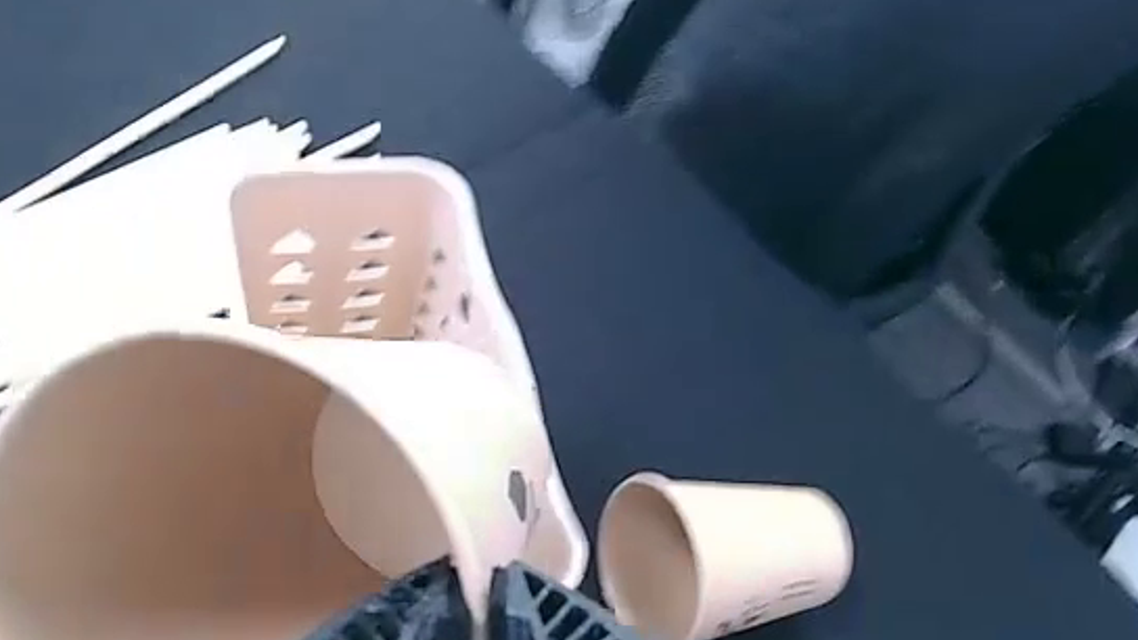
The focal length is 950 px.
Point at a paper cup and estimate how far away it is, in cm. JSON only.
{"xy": [703, 561], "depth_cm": 34.9}
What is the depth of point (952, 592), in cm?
45.5
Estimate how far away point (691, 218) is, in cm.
52.0
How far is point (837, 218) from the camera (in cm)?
52.9
